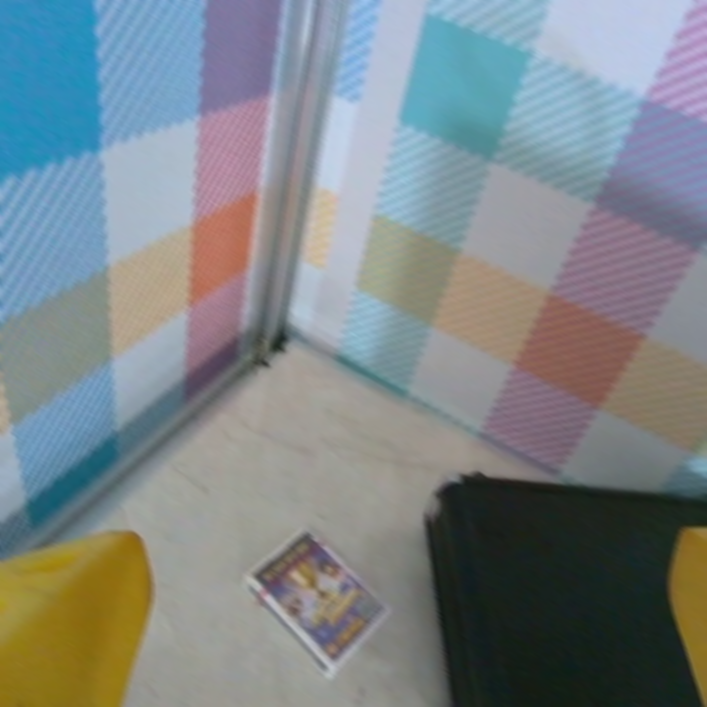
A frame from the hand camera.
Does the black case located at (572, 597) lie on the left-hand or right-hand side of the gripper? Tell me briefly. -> The black case located at (572, 597)? right.
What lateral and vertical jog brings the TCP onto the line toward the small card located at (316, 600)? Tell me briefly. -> Translate 62 millimetres to the left and 285 millimetres down.
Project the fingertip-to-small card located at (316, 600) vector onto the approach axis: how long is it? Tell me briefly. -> 236 millimetres forward.
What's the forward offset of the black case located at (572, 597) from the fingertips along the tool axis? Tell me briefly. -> 234 millimetres ahead.
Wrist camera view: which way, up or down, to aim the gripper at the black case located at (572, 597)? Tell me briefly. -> Looks like down.
